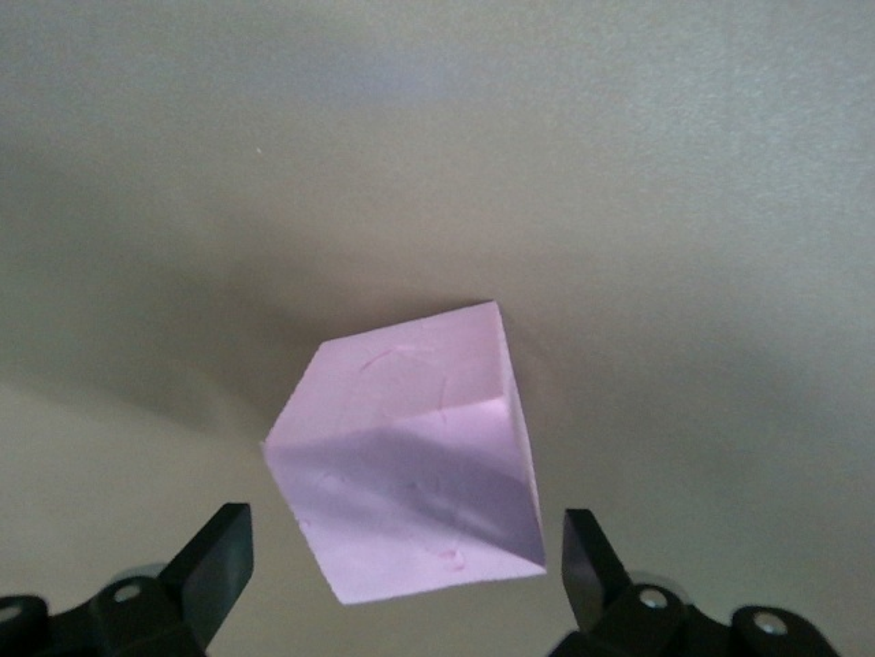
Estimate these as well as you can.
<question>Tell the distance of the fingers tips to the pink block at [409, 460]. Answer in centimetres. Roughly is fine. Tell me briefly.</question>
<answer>About 5 centimeters straight-line.</answer>
